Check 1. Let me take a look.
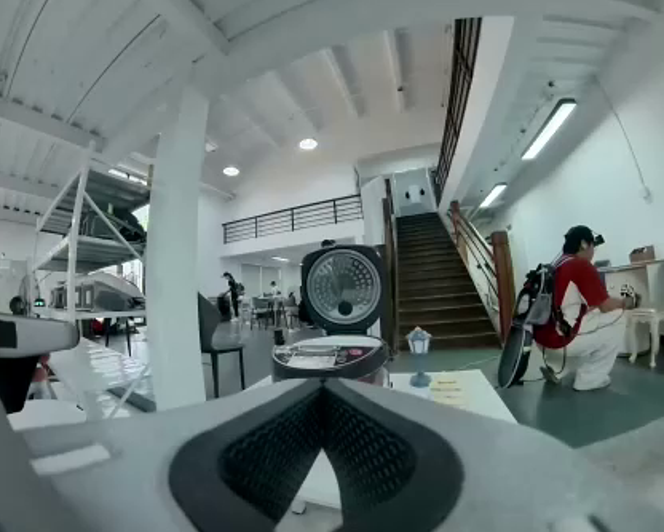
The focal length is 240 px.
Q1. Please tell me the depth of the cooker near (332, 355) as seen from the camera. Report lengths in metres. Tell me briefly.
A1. 0.43 m.

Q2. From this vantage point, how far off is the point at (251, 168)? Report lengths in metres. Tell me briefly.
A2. Looks like 7.19 m.

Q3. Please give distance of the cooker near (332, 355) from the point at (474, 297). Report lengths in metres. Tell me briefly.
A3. Just about 3.31 m.

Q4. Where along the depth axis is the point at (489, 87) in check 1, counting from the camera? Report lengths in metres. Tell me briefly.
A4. Close to 1.63 m.

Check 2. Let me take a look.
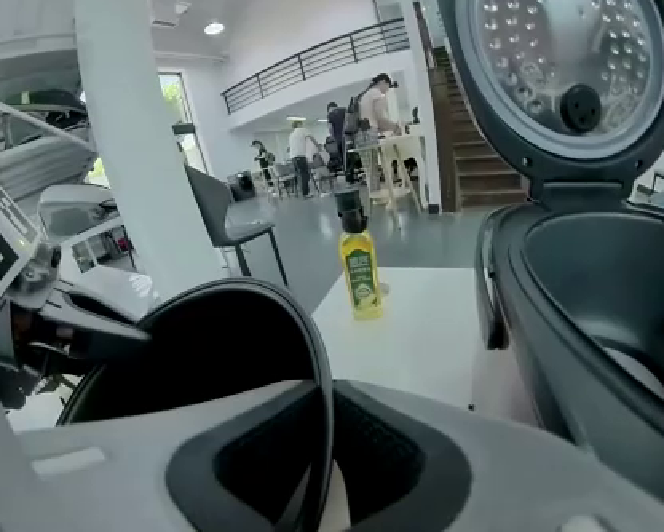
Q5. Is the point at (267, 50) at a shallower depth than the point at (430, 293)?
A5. No

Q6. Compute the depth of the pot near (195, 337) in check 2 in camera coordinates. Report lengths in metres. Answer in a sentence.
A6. The camera is 0.17 m from the pot near (195, 337) in check 2.

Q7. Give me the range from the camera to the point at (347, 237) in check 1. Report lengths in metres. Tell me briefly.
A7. 6.27 m, roughly.

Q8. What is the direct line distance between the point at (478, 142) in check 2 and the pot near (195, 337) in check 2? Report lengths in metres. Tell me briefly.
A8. Straight line: 3.16 m.

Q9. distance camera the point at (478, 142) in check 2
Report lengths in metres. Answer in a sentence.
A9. It's roughly 2.33 m from the lens.

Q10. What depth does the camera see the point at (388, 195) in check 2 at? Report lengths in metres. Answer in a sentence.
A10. It's roughly 2.07 m from the lens.

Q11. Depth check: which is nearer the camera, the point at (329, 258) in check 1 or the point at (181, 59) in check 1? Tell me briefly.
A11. The point at (329, 258) in check 1, I think.

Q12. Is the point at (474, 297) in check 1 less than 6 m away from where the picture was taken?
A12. Yes

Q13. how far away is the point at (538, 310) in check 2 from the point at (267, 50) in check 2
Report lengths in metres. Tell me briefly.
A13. 6.96 m or so.

